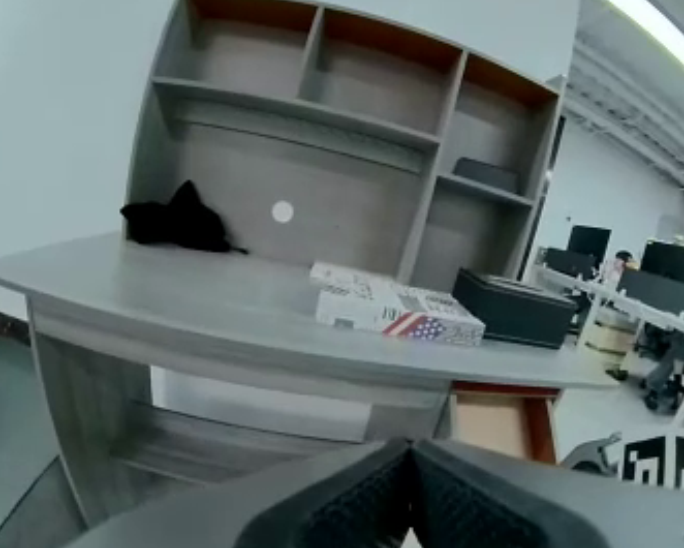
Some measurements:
Measured in 3D, the distance from the surface at (424, 410) to the surface at (187, 404) is 74.6 centimeters.
The 3D distance between the surface at (631, 412) and the surface at (135, 333) comes to 285.9 centimeters.
The additional distance from the camera to the surface at (631, 412), beyond the surface at (135, 333), is 126.2 centimeters.
The surface at (187, 404) lies at roughly 86.8 centimeters from the camera.
The camera is separated from the surface at (571, 420) by 150.5 centimeters.
